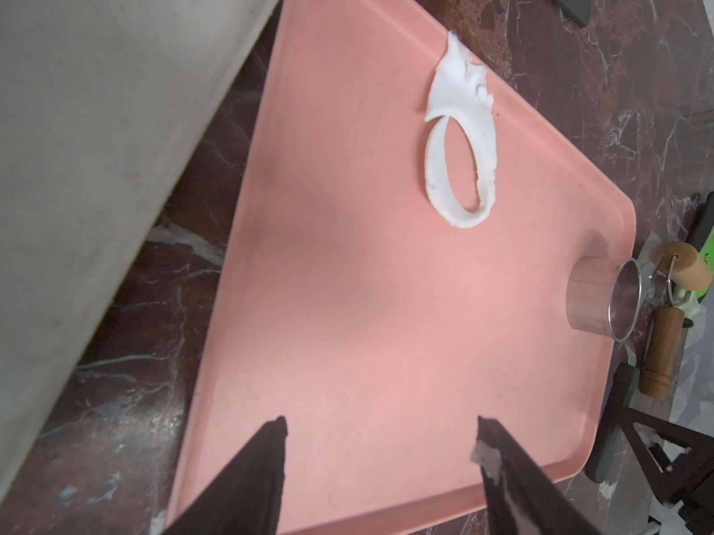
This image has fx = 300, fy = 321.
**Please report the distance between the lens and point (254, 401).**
141 millimetres.

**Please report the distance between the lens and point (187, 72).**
116 millimetres.

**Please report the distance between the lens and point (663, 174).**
355 millimetres.

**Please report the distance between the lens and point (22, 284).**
103 millimetres.

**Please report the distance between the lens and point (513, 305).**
226 millimetres.

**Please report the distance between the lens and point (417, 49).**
163 millimetres.

